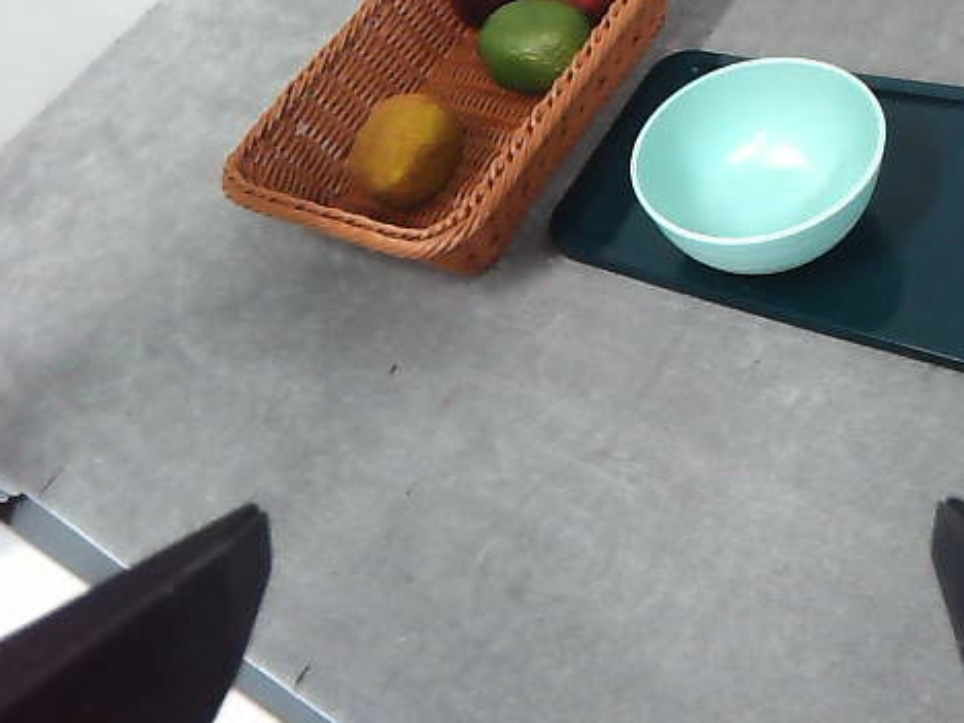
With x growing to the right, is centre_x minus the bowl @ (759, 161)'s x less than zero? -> yes
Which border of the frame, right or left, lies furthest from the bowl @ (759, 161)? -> left
